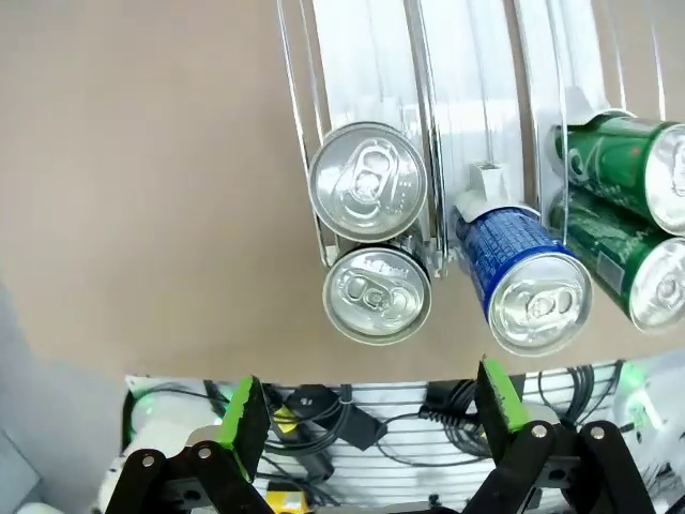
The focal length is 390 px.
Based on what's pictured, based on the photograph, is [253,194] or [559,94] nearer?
[559,94]

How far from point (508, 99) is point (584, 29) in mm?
92

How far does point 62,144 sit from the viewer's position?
1.016ft

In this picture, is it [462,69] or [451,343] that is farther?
[451,343]

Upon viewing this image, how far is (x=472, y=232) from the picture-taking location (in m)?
0.21

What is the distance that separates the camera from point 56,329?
1.325 ft

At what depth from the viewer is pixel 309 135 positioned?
11.02 inches

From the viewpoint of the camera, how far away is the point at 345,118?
0.875 feet

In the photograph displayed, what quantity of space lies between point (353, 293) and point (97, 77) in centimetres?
31.3

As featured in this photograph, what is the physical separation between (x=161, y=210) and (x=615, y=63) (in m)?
0.41

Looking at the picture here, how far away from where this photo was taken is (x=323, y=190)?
0.548ft

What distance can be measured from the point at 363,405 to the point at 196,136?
1.419 ft

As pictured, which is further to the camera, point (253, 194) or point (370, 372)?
point (370, 372)

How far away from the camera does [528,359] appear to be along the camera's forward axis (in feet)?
1.06

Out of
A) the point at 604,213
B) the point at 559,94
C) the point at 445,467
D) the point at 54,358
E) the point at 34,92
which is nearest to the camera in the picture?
the point at 604,213

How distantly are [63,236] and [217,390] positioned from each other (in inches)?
12.94

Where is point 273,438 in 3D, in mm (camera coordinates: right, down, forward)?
(-109, 283, 569)

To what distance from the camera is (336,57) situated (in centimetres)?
25.2

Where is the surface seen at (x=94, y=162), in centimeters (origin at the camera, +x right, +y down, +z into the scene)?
(-23.7, -9.5, 31.2)

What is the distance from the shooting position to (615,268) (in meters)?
0.16

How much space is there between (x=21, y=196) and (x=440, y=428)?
25.85 inches

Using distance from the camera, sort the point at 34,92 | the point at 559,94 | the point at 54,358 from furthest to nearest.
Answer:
the point at 54,358 → the point at 34,92 → the point at 559,94

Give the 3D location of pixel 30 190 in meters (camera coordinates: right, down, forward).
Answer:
(-0.355, -0.081, 0.335)
